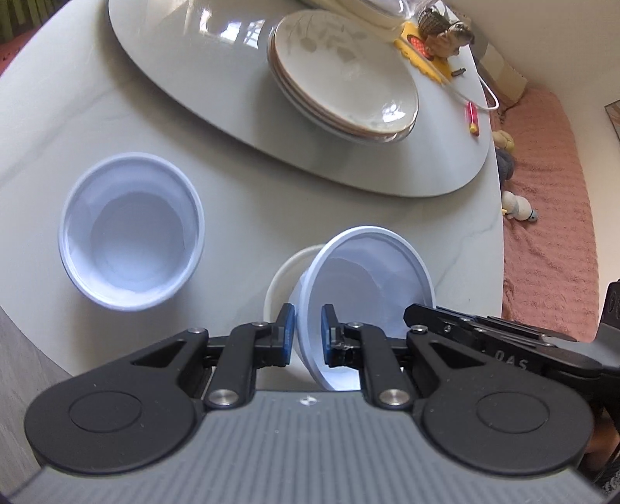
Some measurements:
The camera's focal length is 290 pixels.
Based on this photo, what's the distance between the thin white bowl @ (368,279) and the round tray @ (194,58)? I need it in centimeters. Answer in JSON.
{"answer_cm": 27.8}

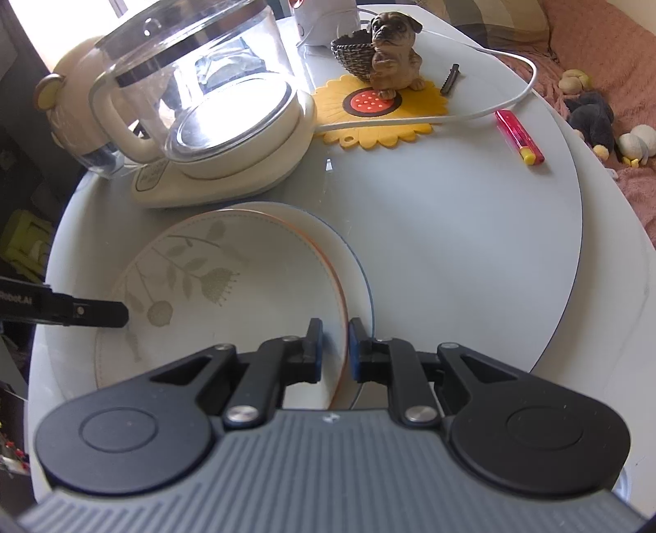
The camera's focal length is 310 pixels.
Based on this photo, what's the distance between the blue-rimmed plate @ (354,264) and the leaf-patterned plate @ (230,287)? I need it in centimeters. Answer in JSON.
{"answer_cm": 8.2}

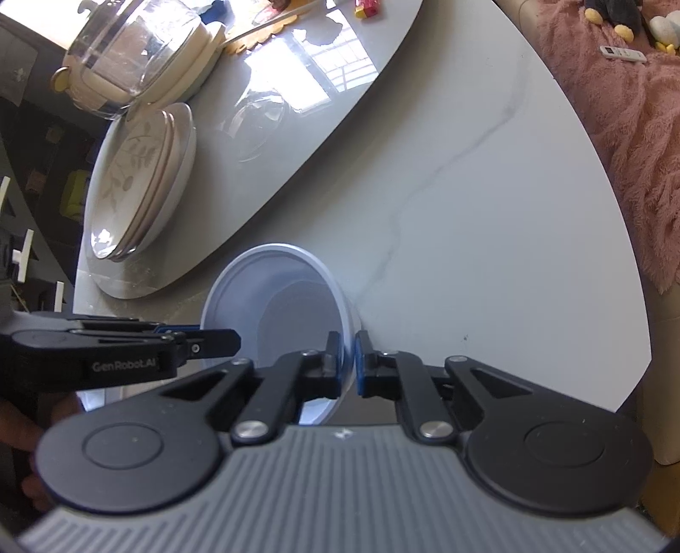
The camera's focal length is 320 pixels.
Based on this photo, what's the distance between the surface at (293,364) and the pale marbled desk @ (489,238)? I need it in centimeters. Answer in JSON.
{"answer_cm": 14.4}

